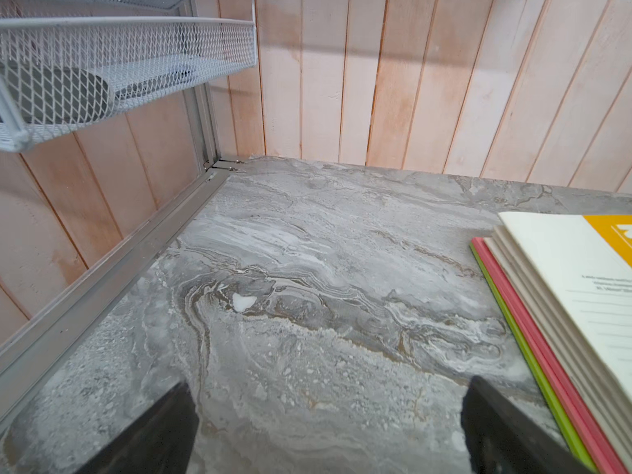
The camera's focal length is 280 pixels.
Input: How far ahead along the tool axis is the notebook at (x=624, y=335) from the TCP in inches? A rough figure will do. Reply in plain English.
Output: Approx. 3 inches.
